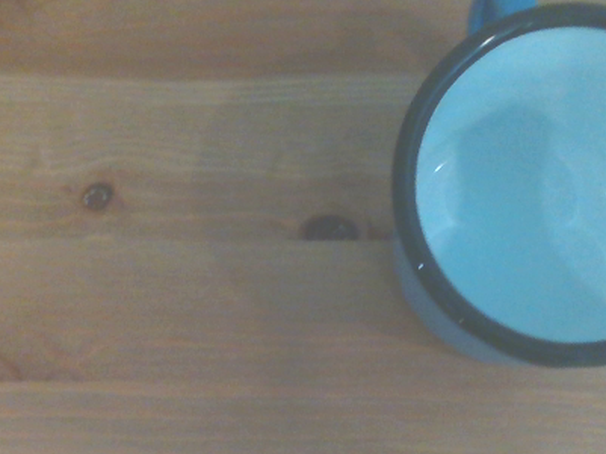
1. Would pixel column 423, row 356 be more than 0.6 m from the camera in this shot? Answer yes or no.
no
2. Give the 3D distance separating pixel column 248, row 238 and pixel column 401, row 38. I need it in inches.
about 3.5 in
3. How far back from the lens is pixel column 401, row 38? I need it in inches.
about 12.7 in
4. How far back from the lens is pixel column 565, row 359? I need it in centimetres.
about 23.0 cm
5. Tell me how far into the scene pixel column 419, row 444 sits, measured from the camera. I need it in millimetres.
about 294 mm
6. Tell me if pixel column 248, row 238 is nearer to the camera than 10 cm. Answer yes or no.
no
